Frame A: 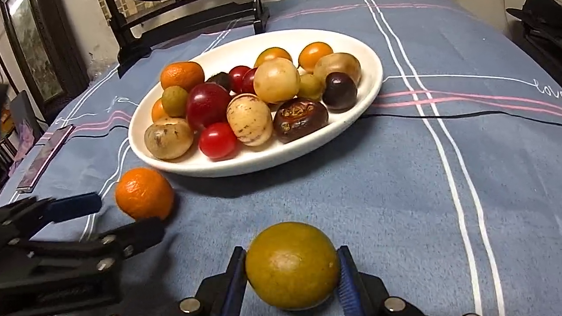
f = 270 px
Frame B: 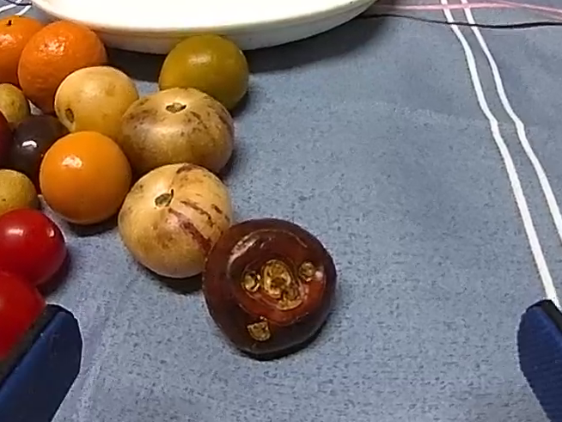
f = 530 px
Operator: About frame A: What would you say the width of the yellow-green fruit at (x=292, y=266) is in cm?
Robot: Around 3.9 cm
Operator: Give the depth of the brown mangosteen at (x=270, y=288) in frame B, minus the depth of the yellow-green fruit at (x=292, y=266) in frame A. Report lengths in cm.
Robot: 5.3 cm
